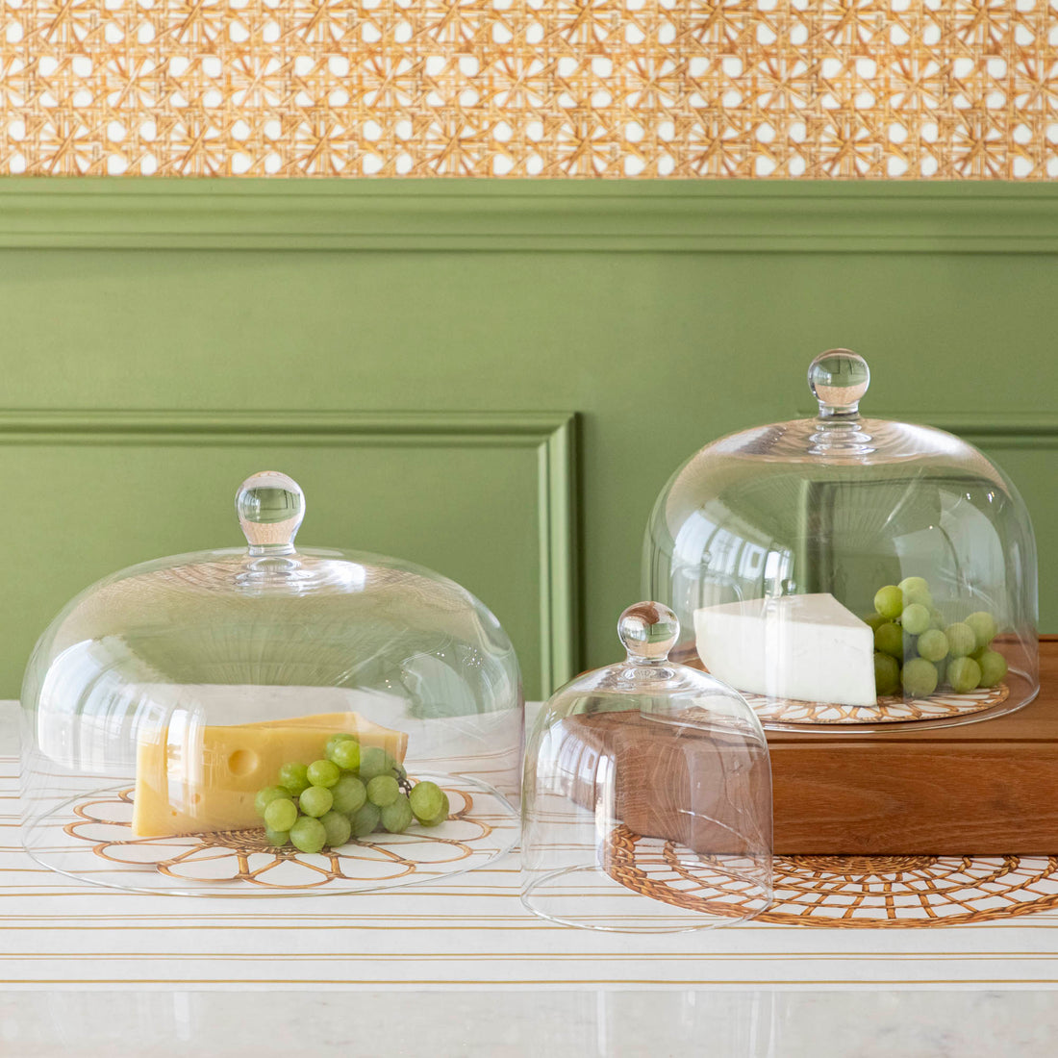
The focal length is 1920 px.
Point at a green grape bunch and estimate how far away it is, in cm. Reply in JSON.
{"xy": [345, 797], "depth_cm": 115.3}
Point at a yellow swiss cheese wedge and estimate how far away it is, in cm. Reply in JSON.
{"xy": [232, 768], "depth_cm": 114.5}
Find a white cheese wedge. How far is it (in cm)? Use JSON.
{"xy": [790, 647], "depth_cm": 124.3}
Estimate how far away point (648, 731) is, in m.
1.12
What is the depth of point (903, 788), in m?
1.15
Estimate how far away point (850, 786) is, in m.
1.15
